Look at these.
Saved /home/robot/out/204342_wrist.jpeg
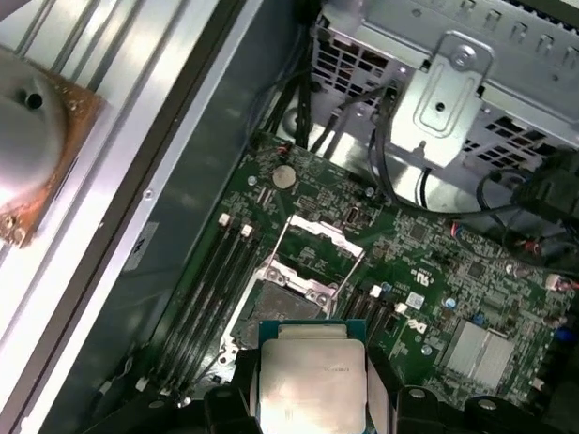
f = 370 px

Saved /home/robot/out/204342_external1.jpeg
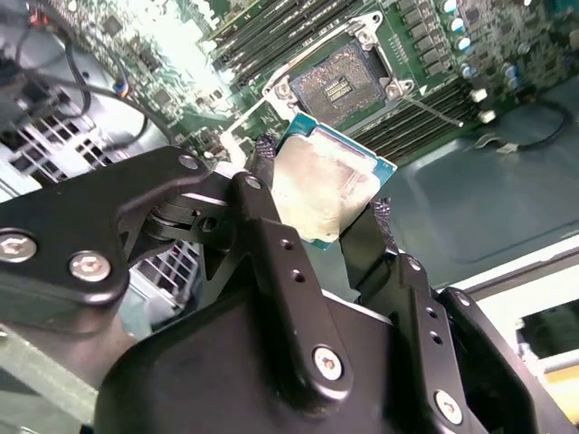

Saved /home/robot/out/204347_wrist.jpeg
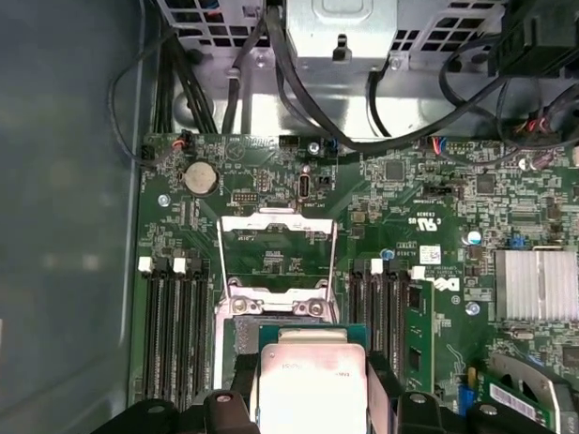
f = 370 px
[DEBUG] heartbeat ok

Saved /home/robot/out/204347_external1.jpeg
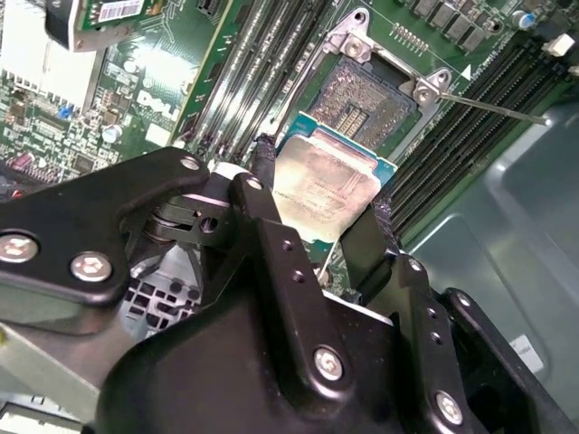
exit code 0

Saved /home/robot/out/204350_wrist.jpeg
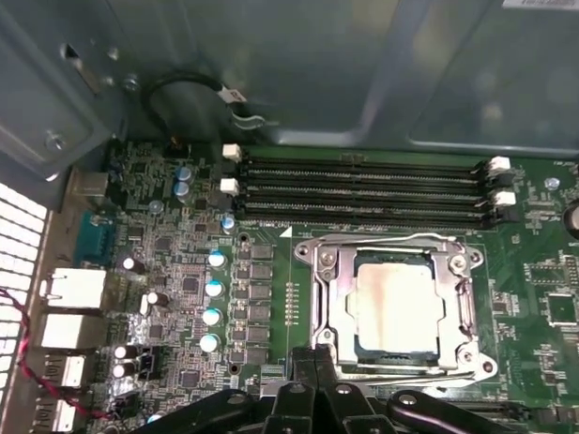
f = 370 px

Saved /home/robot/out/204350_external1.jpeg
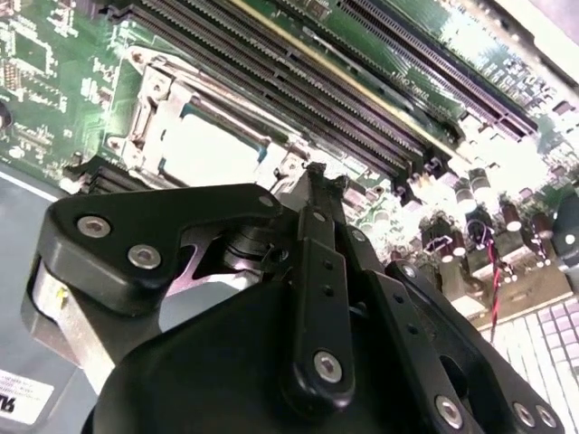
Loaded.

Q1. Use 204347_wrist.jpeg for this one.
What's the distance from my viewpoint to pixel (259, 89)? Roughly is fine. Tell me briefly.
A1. About 258mm.

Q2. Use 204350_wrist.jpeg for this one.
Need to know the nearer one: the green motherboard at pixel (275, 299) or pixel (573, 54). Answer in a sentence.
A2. Pixel (573, 54) is closer.

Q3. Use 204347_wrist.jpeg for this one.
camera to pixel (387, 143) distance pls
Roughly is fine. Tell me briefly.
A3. Depth: 228mm.

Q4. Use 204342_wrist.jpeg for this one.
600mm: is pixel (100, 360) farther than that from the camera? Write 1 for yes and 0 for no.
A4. 0

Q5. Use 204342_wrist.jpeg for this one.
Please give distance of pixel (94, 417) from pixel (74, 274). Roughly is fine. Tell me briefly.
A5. Somewhere around 157mm.

